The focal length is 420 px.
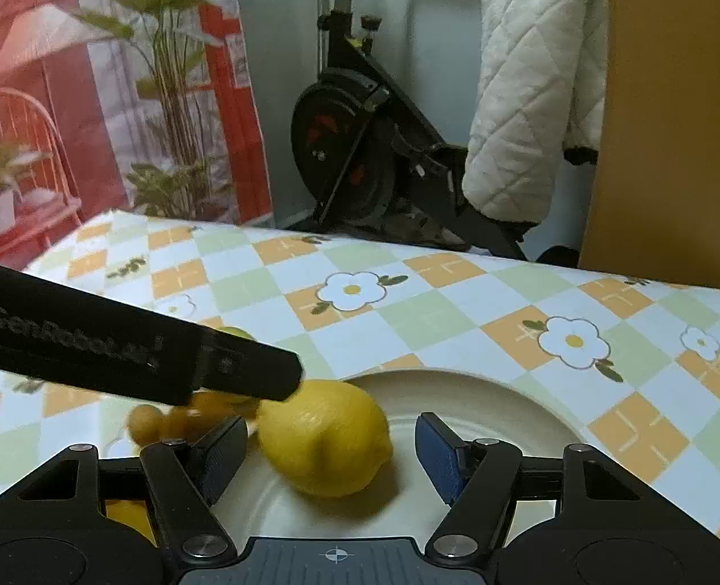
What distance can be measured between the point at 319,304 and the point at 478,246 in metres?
0.785

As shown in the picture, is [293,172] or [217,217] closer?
[217,217]

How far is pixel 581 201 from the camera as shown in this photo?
1.017 meters

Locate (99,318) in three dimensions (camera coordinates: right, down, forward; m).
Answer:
(-0.048, 0.004, 0.069)

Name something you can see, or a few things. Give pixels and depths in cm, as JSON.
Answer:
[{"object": "cream plate", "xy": [515, 420], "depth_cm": 20.5}]

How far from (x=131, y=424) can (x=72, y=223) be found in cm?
81.6

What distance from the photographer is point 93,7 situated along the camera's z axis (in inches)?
24.29

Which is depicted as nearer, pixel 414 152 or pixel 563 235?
pixel 414 152

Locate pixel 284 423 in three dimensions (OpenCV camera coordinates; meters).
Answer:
(-0.033, 0.057, 0.179)

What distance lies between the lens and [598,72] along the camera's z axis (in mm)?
502

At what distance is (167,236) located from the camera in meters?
0.462

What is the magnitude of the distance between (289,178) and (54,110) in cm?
88.8

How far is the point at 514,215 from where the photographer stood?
0.679 m

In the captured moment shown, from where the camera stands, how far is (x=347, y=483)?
0.173m

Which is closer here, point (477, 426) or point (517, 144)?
point (477, 426)

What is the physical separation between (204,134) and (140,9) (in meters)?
0.366

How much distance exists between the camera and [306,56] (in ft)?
4.430

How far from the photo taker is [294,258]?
39.5cm
